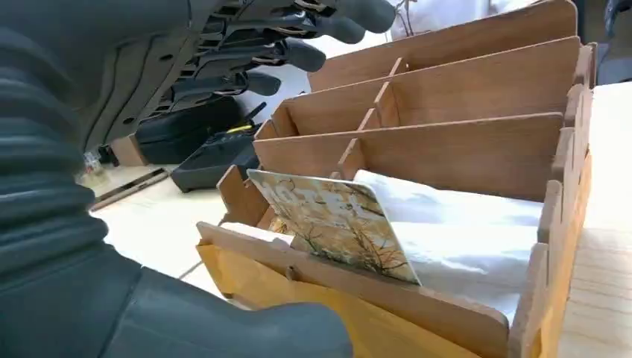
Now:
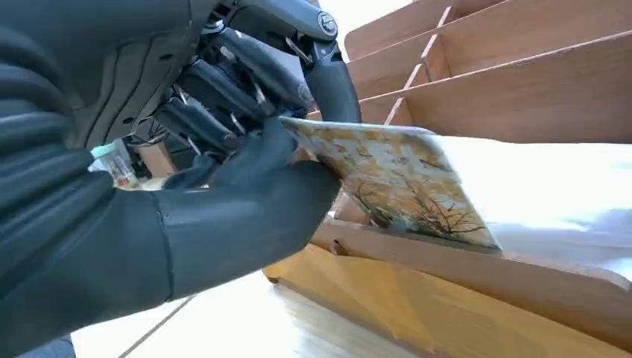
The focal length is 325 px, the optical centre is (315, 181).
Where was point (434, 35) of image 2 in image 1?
[386, 83]
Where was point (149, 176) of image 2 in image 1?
[115, 162]
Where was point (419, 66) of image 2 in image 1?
[372, 110]
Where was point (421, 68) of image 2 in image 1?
[373, 112]
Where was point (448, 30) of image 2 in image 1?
[398, 80]
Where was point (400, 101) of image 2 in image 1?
[354, 141]
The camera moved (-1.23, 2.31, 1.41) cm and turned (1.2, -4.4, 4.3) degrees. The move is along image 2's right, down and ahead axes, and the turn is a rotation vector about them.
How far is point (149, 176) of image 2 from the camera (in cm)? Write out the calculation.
Same point in image 1: (115, 162)
Lens distortion: small
Corrected for the turn = (115, 162) rotated by (-1.2, 4.4, -4.3) degrees = (147, 183)
Parallax in y = 183 - 176 = 7 px, too small to triangulate
Depth ≈ 105.8 cm
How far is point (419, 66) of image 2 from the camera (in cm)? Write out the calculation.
Same point in image 1: (372, 110)
Lens distortion: small
Corrected for the turn = (372, 110) rotated by (-1.2, 4.4, -4.3) degrees = (392, 111)
Parallax in y = 111 - 66 = 45 px
Pixels from centre = 111 - 181 = -70 px
Depth = (focal length × move down - pixels from centre × move ahead) / parallax = (325 × 2.31 - (-70) × 1.41) / 45 = (750.75 - (-98.7)) / 45 = 849.45 / 45 = 18.9 cm
